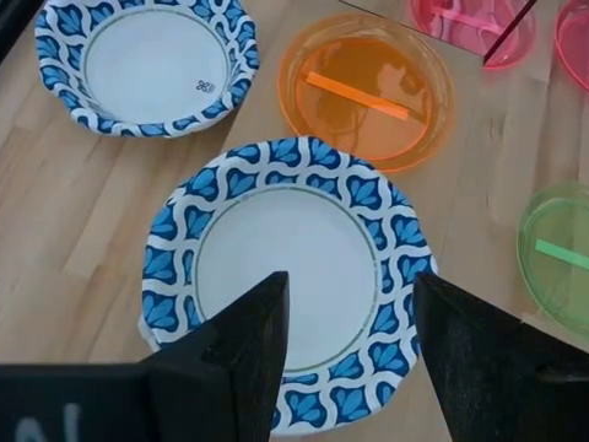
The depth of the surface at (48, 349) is 31.1 cm.
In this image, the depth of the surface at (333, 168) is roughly 27.3 cm.
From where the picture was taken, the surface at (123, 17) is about 38.8 cm away.
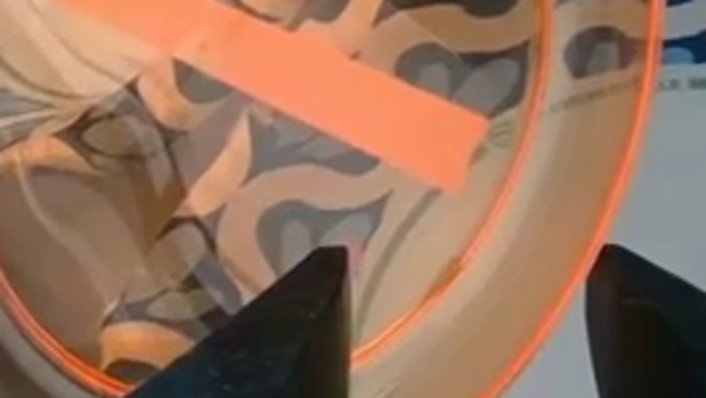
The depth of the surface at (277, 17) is 15.1 cm.
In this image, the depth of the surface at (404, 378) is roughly 13.5 cm.
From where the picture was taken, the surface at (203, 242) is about 15.3 cm away.
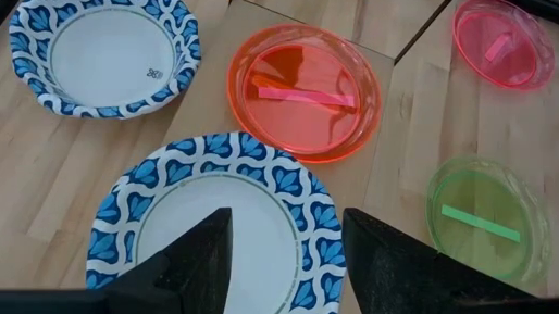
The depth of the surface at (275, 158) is 27.7 cm.
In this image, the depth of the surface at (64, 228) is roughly 31.0 cm.
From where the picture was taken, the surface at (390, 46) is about 48.1 cm away.
